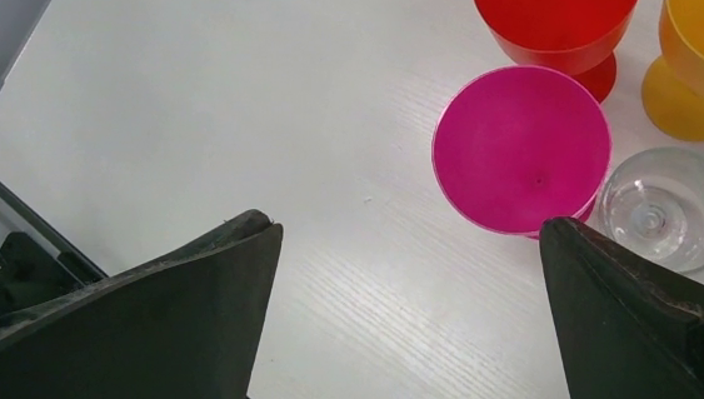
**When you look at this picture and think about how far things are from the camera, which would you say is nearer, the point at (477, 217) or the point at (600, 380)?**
point at (600, 380)

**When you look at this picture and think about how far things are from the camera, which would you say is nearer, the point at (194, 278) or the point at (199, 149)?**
point at (194, 278)

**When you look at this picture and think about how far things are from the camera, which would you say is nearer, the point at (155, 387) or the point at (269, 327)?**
point at (155, 387)

